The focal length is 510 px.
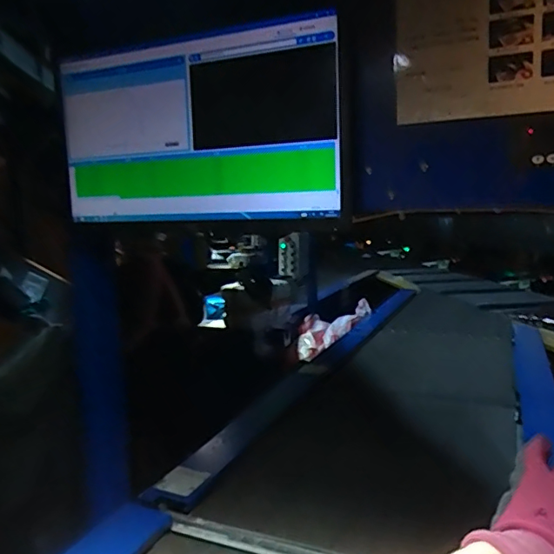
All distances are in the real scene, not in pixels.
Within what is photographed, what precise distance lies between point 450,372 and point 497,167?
4.520ft

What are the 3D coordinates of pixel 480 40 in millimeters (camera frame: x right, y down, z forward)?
(250, -291, 627)

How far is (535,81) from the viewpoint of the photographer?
612 millimetres

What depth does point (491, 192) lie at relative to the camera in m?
0.643

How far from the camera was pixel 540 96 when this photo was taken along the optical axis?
611 mm

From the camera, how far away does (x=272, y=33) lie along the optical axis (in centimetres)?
68.6

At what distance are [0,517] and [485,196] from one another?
1.463 m

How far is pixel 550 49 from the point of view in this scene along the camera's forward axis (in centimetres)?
60.0

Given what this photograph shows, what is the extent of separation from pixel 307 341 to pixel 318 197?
2.023m

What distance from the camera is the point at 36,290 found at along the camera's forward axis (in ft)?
8.779

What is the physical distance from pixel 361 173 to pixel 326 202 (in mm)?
65

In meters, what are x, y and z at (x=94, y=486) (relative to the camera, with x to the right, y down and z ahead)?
(-0.535, 0.614, 1.517)

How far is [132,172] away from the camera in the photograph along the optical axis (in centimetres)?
79.5

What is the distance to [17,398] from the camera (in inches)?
51.78

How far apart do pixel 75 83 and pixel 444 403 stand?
4.355 ft

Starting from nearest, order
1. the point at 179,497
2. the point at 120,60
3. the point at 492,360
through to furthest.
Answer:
the point at 120,60, the point at 179,497, the point at 492,360

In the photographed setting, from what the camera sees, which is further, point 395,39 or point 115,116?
point 115,116

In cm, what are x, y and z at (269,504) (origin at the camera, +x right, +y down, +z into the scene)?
(-1.6, 46.9, 106.2)

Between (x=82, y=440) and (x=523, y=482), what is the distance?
1.302 m

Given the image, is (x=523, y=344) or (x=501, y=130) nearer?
(x=501, y=130)

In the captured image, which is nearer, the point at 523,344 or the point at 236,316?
the point at 523,344

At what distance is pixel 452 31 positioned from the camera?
63.5 cm

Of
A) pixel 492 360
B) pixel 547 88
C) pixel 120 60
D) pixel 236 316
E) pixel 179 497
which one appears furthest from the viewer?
pixel 236 316
